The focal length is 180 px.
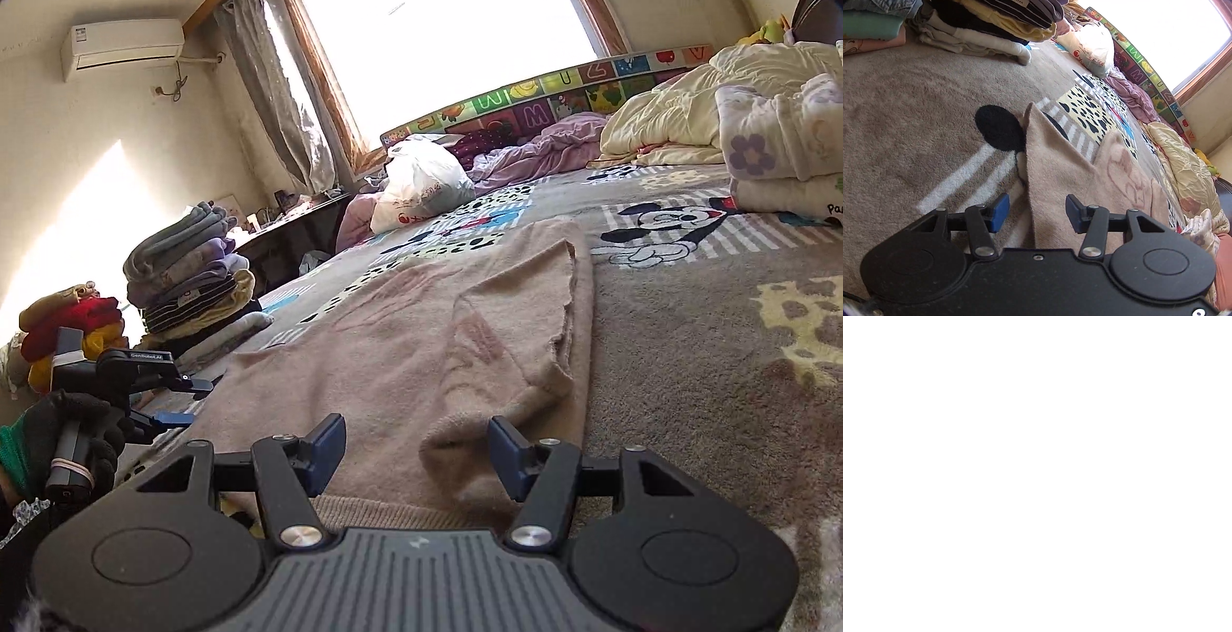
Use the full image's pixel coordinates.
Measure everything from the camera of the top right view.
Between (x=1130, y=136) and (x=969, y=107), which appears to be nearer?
(x=969, y=107)

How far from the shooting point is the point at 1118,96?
1.097 meters

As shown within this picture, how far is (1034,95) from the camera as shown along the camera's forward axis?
30.1 cm

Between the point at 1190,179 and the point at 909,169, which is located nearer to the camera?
the point at 909,169

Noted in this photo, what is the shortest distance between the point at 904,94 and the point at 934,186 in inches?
3.94

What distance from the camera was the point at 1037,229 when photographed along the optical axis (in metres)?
0.141

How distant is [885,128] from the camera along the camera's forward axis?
0.353 ft

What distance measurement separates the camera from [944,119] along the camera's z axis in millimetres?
154

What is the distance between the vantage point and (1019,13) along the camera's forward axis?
0.766 ft

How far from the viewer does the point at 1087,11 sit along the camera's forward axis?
1188 millimetres

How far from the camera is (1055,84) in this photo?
0.415 m

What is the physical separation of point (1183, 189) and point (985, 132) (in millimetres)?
1051

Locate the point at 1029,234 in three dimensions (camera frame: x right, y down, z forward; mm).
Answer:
(-7, 67, 145)

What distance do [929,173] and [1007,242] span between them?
8.0 cm

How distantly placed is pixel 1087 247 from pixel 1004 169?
0.123 meters

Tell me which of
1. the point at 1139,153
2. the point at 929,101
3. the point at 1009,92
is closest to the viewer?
the point at 929,101

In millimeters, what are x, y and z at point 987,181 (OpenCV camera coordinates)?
(-44, 21, 150)
